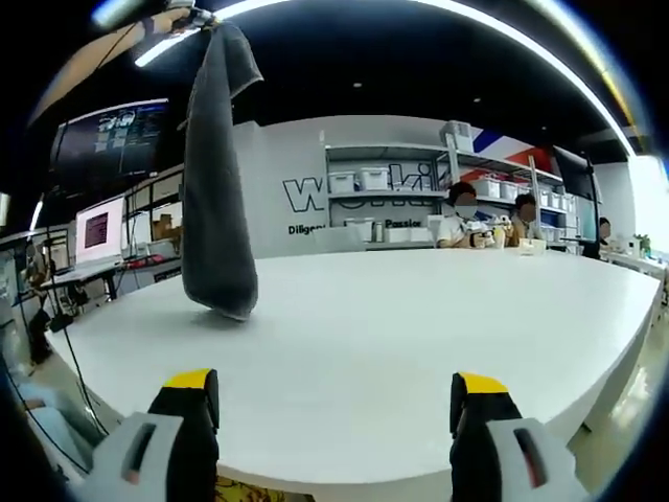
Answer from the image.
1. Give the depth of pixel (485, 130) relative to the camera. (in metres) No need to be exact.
Approximately 2.55 m.
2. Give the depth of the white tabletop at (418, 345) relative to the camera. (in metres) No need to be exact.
Approximately 0.25 m.
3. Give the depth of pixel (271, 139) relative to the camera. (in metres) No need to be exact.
Approximately 2.67 m.
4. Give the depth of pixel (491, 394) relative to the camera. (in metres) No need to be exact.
Approximately 0.07 m.
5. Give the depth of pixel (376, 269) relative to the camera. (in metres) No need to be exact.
Approximately 0.73 m.
